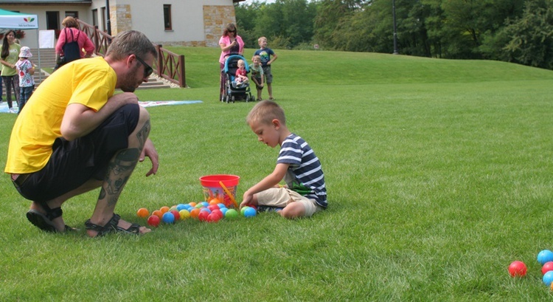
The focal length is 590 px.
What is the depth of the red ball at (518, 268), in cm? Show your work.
Opposite edges: (507, 269), (527, 269)
True span ~ 8.9 cm
Apparent span = 527 - 507 = 20 px
Depth = focal length * true span / apparent span = 590 * 8.9 / 20 = 262.6 cm
